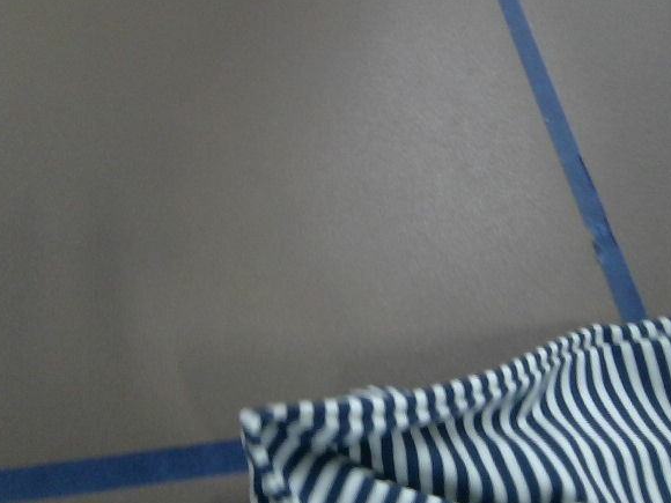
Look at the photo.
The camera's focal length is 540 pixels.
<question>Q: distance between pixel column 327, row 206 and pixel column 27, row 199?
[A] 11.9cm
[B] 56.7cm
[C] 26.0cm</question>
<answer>[A] 11.9cm</answer>
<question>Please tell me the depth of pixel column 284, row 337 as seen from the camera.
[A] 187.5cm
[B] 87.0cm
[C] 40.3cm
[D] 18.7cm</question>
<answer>[D] 18.7cm</answer>
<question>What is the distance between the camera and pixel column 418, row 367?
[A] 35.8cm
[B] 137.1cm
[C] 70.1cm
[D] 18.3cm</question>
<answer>[D] 18.3cm</answer>
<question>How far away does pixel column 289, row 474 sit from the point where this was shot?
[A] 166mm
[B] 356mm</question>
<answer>[A] 166mm</answer>
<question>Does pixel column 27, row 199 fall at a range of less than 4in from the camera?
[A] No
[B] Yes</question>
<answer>[A] No</answer>
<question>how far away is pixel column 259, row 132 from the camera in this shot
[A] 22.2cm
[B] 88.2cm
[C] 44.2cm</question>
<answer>[A] 22.2cm</answer>
